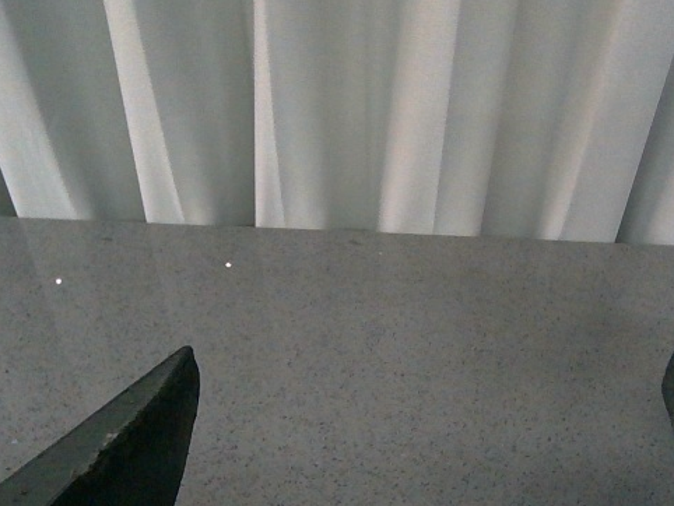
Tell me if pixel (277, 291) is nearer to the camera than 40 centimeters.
no
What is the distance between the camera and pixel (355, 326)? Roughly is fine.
The depth of pixel (355, 326) is 53 centimeters.
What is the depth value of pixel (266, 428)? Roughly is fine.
Measured from the camera, pixel (266, 428) is 43 centimeters away.
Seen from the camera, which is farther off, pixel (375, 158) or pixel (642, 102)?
When pixel (375, 158) and pixel (642, 102) are compared by camera distance, the farther is pixel (375, 158).
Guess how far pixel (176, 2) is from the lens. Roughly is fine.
In camera coordinates, pixel (176, 2) has a depth of 55 centimeters.
